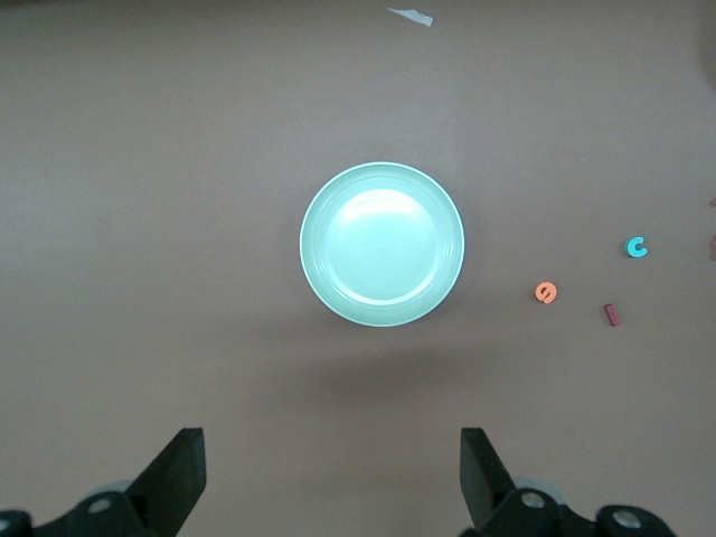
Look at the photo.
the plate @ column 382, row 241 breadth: 7.7 in.
